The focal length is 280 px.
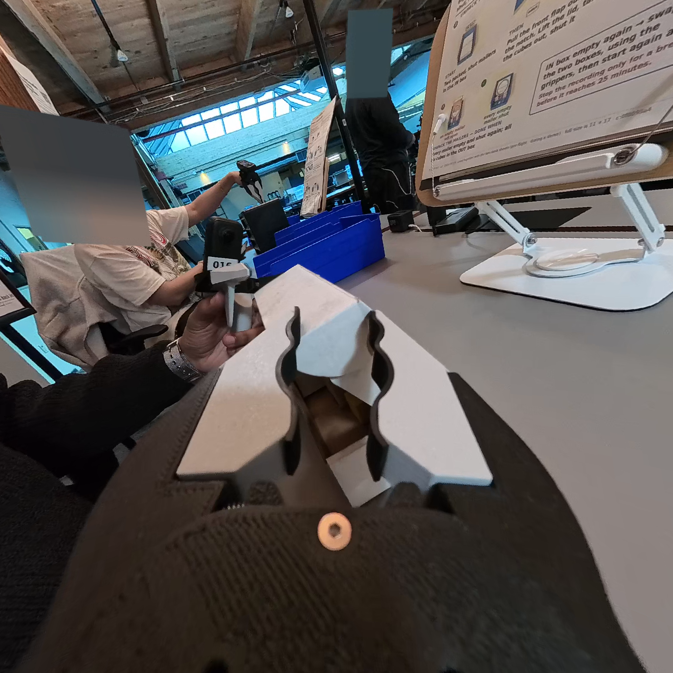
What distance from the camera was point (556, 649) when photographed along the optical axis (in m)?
0.04

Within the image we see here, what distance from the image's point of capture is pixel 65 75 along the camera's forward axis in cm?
368.4

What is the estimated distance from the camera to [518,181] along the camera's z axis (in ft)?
0.90

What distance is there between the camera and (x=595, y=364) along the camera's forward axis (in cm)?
23.3

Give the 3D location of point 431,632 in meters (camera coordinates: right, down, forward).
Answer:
(0.013, 0.041, 0.039)

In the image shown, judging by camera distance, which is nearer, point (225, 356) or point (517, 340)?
point (517, 340)

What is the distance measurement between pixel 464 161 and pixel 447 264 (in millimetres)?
205

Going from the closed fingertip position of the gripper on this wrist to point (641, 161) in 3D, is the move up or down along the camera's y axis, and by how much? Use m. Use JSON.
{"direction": "up", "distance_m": 0.110}

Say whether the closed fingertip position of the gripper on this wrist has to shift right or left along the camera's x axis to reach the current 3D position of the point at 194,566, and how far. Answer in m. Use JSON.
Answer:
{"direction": "left", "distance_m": 0.023}

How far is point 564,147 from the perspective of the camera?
0.800 ft

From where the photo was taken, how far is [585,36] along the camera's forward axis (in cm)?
22.5

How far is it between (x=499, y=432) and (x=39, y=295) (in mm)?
1489

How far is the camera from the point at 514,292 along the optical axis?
363 mm

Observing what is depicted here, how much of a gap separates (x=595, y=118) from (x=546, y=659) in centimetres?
33.7

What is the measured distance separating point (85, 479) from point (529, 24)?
2.317ft

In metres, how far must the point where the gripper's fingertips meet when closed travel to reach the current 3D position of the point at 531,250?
0.42

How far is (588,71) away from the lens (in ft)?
0.74

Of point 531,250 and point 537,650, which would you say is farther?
point 531,250

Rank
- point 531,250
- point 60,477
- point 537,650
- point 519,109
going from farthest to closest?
1. point 531,250
2. point 60,477
3. point 519,109
4. point 537,650

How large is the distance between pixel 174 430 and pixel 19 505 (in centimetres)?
27.8

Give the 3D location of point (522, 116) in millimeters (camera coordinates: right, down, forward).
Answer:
(180, -213, 273)

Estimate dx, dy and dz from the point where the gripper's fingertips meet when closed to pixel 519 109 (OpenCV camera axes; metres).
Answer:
(0.178, -0.206, 0.122)

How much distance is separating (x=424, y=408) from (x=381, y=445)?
0.057 feet

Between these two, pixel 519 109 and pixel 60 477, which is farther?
pixel 60 477

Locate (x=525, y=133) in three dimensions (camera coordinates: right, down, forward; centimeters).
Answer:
(18.2, -19.5, 27.1)

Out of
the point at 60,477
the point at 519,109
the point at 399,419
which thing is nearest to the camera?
the point at 399,419

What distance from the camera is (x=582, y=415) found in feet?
0.66
